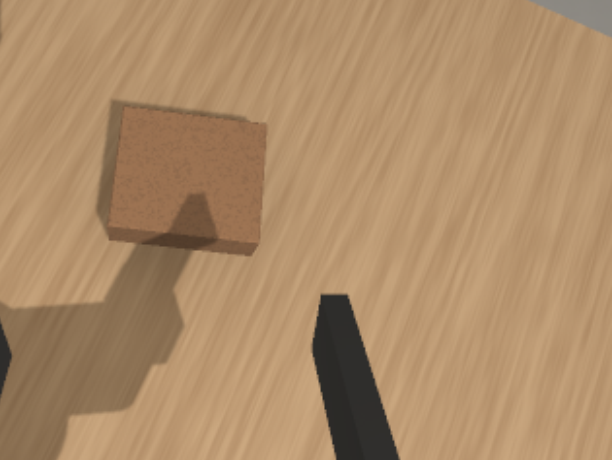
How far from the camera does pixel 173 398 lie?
0.23 meters

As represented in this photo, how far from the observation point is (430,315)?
274 mm

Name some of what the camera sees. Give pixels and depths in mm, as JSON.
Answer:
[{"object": "box", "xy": [187, 181], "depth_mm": 241}]

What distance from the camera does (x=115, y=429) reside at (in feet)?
0.71

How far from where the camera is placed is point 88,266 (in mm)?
237
